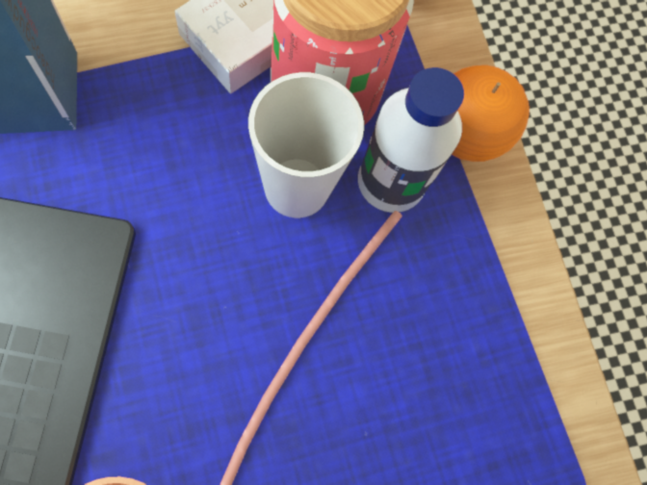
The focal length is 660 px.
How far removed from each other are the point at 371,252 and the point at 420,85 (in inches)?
5.36

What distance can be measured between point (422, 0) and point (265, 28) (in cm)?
14.0

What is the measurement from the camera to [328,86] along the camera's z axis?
395 millimetres

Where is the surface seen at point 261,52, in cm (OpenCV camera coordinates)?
(-4.5, -13.7, 47.6)

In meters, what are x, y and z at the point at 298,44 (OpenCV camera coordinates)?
(-0.014, -0.116, 0.388)

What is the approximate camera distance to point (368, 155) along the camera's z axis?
1.443 ft

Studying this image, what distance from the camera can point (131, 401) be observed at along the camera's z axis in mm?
425

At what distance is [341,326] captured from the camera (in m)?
0.45

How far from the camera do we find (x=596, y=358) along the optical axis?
46.6 centimetres

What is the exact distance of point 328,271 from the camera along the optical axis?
18.23 inches

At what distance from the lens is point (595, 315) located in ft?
4.73

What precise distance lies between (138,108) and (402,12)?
0.21 metres

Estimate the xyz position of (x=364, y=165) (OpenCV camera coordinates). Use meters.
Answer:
(0.028, -0.052, 0.456)

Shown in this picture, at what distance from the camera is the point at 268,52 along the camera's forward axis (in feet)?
1.59

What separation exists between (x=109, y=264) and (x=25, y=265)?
0.06 metres

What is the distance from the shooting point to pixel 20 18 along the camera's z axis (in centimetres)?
36.5
